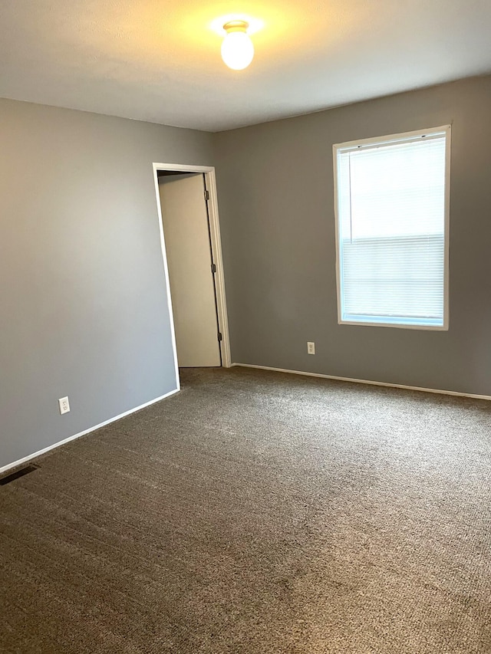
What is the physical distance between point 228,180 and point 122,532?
346 centimetres

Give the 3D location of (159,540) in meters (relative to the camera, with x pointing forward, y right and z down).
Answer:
(2.35, -0.43, 1.06)

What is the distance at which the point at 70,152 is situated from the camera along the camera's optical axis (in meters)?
3.48

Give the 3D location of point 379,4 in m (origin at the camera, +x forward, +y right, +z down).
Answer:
(2.08, 0.58, -1.41)

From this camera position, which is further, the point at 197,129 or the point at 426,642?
the point at 197,129

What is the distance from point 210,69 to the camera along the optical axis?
9.12ft

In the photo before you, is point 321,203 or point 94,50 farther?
point 321,203

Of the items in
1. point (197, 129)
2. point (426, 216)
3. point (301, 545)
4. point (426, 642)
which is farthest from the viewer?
point (197, 129)

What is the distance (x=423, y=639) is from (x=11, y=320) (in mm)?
2889

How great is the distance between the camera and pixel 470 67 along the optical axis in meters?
3.09

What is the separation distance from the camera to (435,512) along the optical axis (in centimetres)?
241

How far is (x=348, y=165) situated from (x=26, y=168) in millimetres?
2519

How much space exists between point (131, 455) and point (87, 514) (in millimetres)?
678

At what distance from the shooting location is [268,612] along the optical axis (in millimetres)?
1863

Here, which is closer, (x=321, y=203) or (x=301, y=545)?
(x=301, y=545)

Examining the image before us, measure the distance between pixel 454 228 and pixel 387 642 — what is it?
114 inches

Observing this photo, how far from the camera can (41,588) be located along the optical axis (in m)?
2.08

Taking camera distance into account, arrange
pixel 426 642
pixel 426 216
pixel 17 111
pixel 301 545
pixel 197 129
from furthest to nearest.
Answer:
pixel 197 129
pixel 426 216
pixel 17 111
pixel 301 545
pixel 426 642

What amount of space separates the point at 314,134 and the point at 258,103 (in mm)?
720

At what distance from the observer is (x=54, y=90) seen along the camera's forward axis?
9.75 feet

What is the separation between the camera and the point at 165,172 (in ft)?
16.2

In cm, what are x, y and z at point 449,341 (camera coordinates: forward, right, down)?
(381, 164, 12)

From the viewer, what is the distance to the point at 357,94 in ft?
11.8
